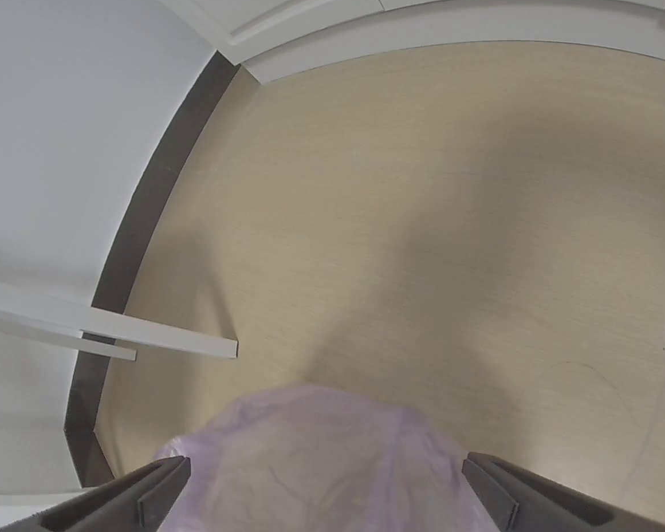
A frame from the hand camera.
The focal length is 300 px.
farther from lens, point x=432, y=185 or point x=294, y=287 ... Point x=294, y=287.
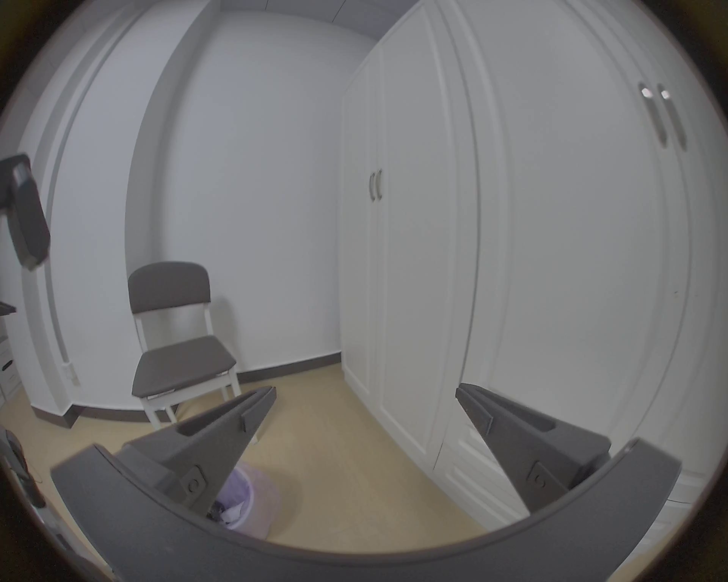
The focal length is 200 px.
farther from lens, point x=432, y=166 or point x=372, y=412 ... Point x=372, y=412.
